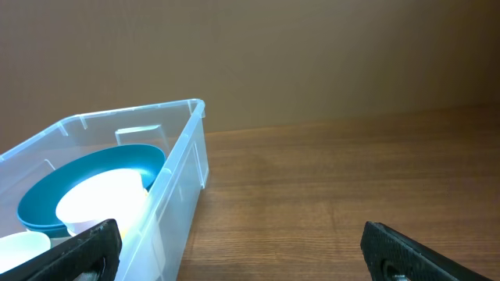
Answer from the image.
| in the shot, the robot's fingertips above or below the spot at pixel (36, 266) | above |
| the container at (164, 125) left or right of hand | left |
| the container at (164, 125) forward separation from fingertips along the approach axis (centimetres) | 36.8 |
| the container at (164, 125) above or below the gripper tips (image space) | above |
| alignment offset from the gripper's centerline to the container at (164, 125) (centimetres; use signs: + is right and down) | (-15.8, 10.1) |
